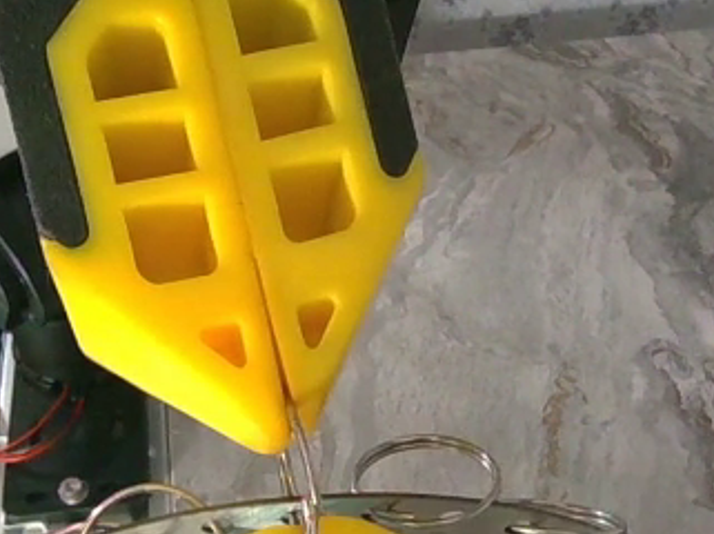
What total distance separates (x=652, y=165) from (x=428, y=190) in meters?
0.158

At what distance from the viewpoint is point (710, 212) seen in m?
0.575

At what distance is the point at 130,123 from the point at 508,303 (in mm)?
425

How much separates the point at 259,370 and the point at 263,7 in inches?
1.95

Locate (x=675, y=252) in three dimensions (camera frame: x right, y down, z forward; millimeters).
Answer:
(195, -9, 548)

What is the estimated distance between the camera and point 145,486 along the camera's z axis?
0.350m

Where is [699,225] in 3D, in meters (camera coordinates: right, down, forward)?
(0.217, -0.027, 0.566)

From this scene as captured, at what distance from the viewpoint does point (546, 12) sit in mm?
752

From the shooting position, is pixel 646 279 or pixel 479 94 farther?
pixel 479 94

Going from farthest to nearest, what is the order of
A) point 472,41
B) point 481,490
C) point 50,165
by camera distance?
point 472,41
point 481,490
point 50,165

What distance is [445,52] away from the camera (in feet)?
2.257

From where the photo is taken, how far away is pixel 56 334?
0.408 meters

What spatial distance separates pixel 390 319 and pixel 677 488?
172mm

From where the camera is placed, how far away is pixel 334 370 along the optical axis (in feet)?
0.368

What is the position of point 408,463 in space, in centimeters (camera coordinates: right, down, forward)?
(2.5, 9.9, 44.2)

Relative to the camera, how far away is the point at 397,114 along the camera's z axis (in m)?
0.117

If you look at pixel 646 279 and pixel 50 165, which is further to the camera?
pixel 646 279

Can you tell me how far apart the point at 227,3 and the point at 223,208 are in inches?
1.10

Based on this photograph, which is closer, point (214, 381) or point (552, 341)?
point (214, 381)

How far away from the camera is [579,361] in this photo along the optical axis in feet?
1.607

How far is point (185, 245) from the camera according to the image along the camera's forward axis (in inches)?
4.54

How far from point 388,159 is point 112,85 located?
3.9 cm

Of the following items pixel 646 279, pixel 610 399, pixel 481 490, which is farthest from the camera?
pixel 646 279
